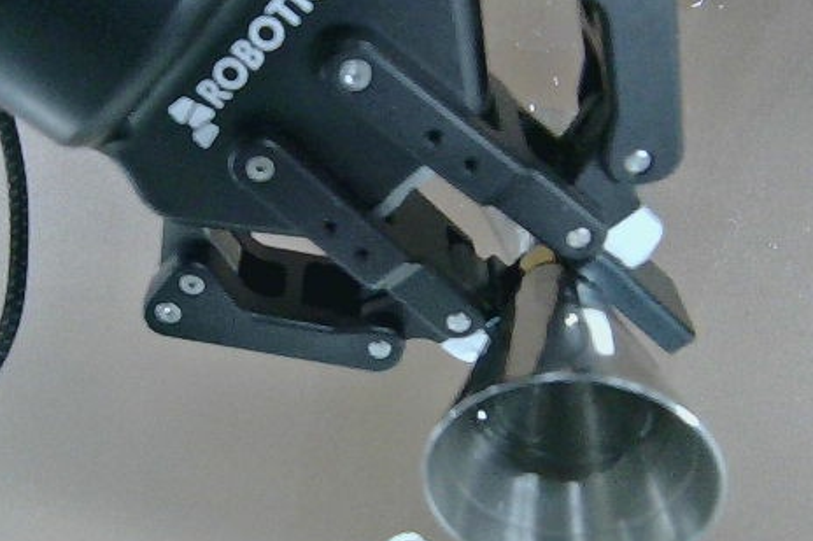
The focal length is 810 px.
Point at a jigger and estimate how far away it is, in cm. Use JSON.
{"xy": [577, 461], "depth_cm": 15.8}
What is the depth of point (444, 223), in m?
0.185
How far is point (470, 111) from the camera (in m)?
0.145
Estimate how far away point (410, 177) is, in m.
0.157
